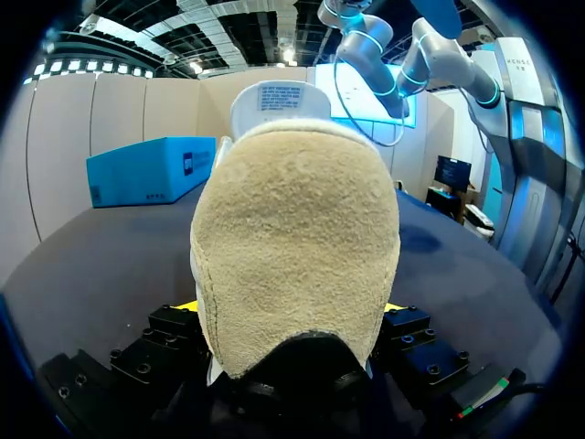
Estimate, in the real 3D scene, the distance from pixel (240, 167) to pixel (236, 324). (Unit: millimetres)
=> 44 millimetres
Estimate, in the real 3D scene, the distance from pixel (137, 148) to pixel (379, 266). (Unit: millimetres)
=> 452 millimetres
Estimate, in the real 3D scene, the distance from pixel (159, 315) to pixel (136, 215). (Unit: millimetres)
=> 341 millimetres
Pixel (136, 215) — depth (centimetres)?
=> 29.0 centimetres
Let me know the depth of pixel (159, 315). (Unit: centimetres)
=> 6.1 centimetres
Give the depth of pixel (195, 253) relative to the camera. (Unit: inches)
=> 2.1 inches
